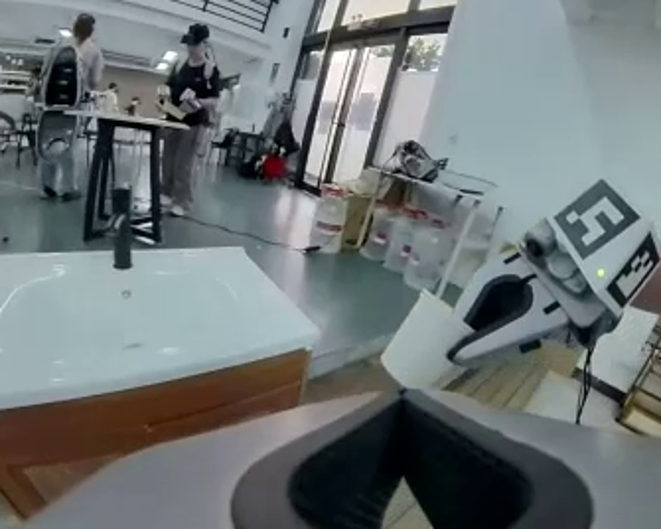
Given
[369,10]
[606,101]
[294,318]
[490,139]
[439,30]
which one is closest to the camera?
[294,318]

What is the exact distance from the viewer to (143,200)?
2.558m

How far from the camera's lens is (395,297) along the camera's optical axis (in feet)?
6.413

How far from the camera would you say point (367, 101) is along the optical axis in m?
3.691

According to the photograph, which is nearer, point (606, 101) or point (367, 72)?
point (606, 101)

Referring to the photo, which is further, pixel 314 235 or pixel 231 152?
pixel 231 152

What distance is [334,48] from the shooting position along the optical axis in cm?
416.3

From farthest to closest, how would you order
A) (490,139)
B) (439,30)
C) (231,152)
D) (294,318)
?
(231,152)
(439,30)
(490,139)
(294,318)

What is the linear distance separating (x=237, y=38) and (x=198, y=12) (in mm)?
828

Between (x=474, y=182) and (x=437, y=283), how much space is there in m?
0.870

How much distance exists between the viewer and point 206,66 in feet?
6.491

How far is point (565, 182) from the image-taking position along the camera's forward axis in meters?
1.698

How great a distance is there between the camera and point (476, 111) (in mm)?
2202

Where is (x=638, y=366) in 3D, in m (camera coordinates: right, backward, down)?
(2.200, -1.406, 0.821)

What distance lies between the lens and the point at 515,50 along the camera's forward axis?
1838 millimetres

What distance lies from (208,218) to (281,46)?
13.527ft

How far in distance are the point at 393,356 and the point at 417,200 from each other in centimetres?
245.2

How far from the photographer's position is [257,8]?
4465mm

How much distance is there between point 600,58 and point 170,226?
11.641 feet

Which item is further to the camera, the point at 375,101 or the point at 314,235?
the point at 375,101

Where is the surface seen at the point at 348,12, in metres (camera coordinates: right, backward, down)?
(0.078, -3.840, -3.951)

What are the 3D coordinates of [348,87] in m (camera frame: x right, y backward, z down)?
(0.167, -3.956, -2.572)

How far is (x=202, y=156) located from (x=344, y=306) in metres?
1.739
